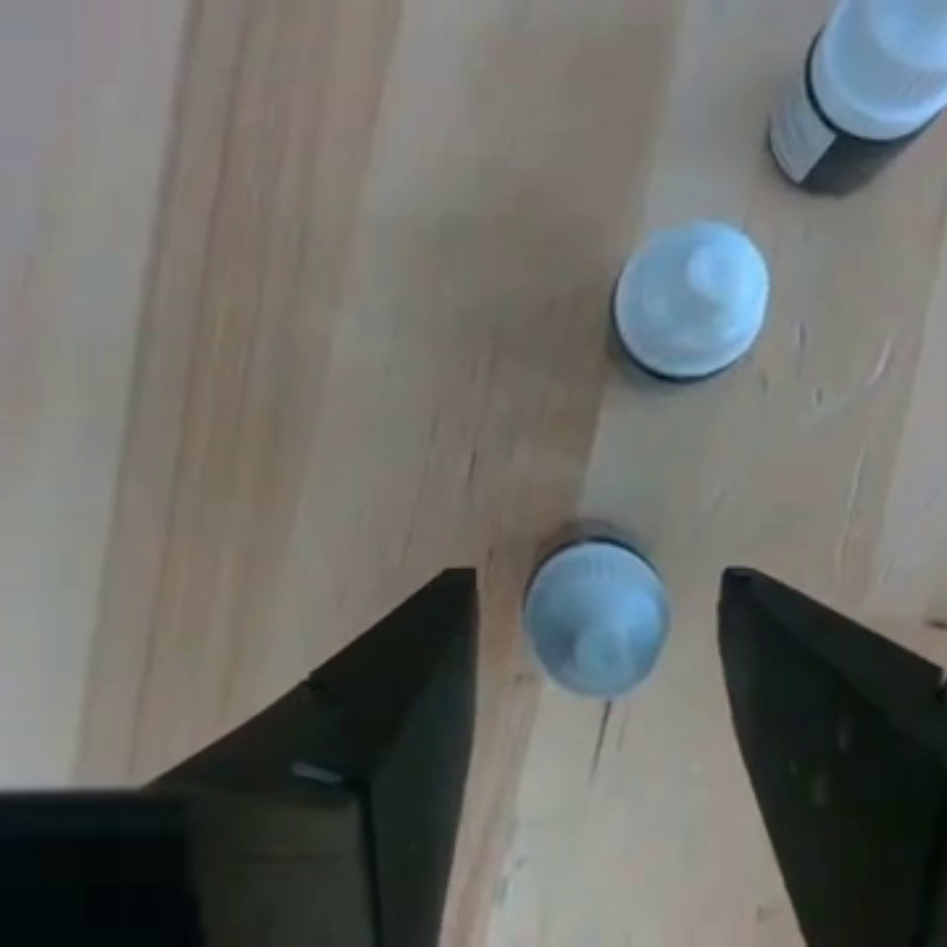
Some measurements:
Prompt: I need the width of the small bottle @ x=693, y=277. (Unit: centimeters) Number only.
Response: 2

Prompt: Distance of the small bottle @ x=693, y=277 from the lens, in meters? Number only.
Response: 0.09

